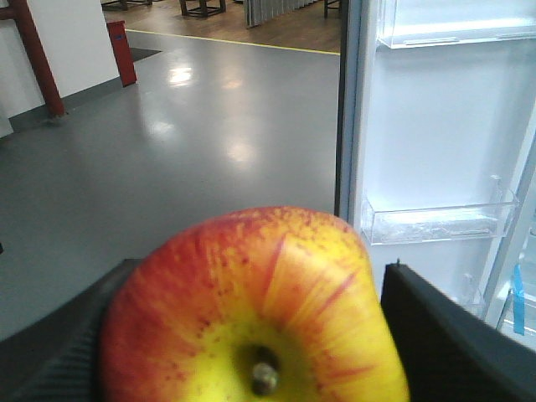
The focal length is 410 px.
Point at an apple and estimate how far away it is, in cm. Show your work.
Location: (255, 306)
Edge pixels: (110, 304), (378, 304)
Span in the image = 378 - 110 = 268 px
True span ~ 5.7 cm
Distance from the camera = focal length * true span / span in the image = 410 * 5.7 / 268 = 8.7 cm
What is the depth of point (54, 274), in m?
1.855
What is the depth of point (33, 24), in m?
2.940
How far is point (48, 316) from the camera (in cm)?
9.6
